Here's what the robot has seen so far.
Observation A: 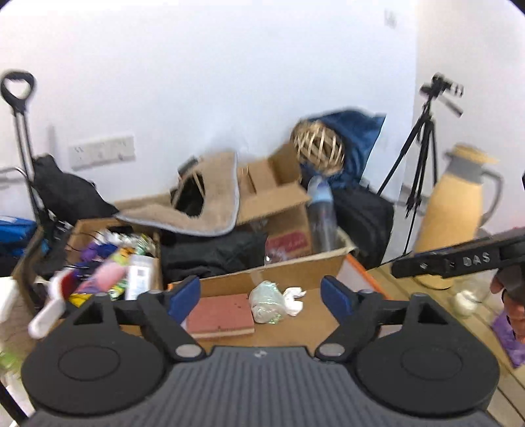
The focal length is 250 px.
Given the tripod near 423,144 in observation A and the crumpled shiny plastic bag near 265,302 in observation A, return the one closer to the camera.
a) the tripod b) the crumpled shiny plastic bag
b

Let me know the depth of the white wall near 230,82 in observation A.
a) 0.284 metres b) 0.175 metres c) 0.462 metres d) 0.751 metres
d

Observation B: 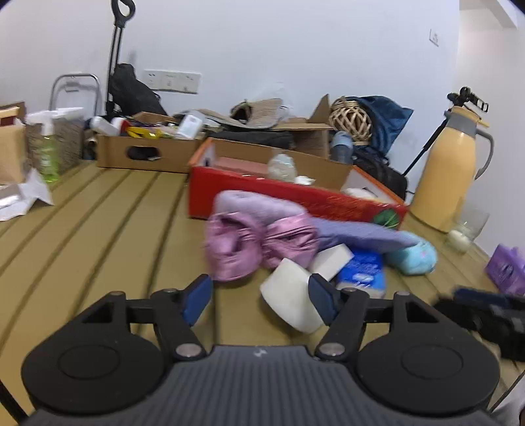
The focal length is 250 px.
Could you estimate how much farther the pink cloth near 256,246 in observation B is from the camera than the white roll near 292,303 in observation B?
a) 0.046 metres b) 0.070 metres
a

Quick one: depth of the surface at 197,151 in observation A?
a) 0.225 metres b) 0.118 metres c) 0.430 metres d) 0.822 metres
d

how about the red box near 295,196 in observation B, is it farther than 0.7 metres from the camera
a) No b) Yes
a

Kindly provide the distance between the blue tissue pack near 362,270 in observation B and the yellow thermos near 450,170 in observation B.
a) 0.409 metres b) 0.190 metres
a

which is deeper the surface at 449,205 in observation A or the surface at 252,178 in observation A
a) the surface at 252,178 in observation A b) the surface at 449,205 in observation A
a

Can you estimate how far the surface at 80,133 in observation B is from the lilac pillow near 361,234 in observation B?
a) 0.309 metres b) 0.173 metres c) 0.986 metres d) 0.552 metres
d

